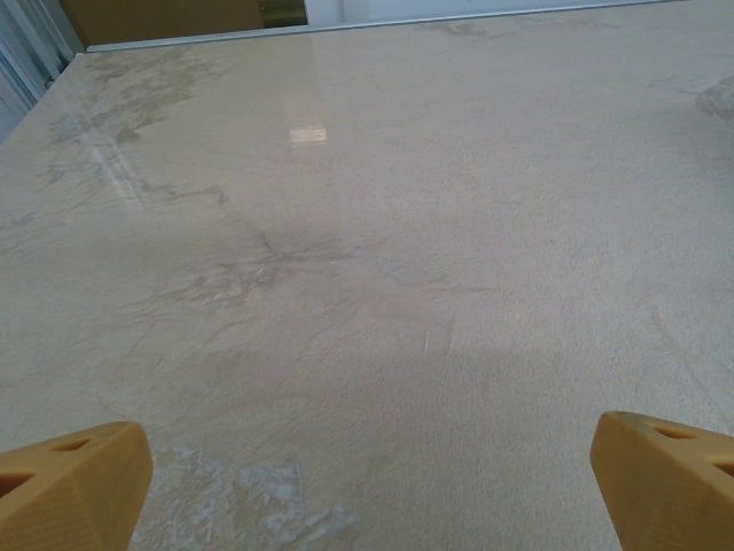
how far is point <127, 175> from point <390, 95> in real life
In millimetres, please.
175
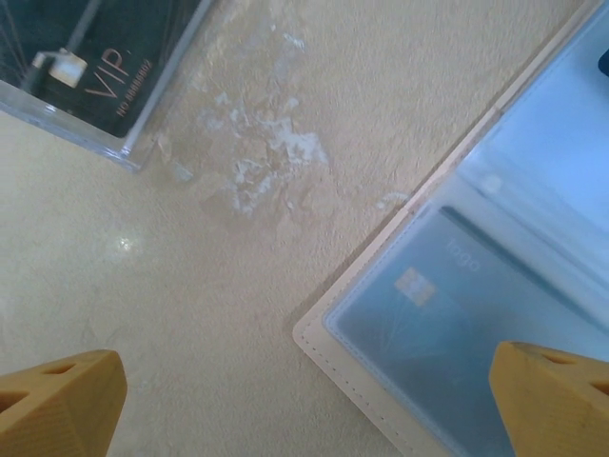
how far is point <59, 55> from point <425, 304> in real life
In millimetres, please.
155
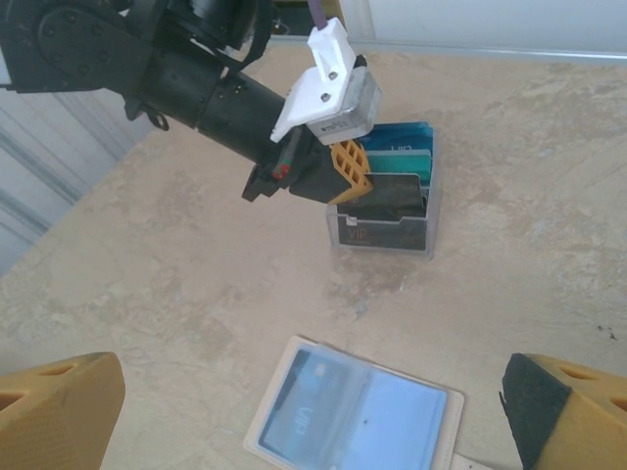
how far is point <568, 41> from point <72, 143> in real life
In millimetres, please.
810
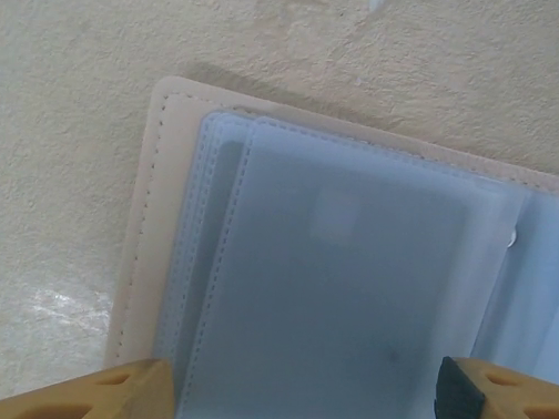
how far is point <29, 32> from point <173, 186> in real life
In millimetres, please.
47
